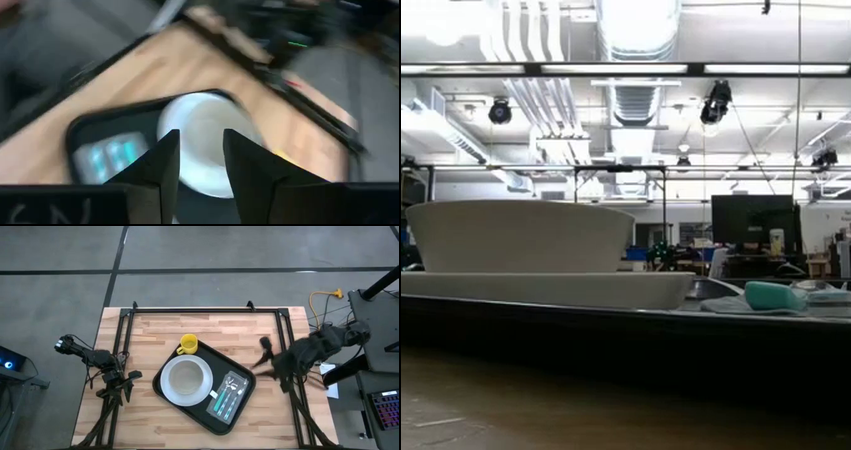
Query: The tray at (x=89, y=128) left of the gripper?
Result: Yes
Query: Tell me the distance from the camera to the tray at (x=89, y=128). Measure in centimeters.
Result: 44.0 centimetres
